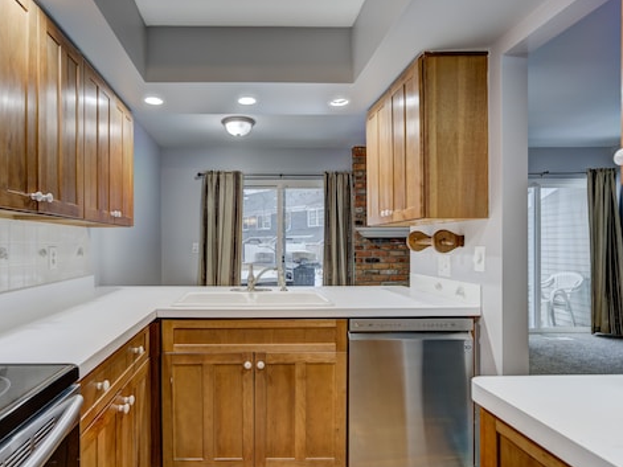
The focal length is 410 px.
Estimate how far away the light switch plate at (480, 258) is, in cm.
203.2
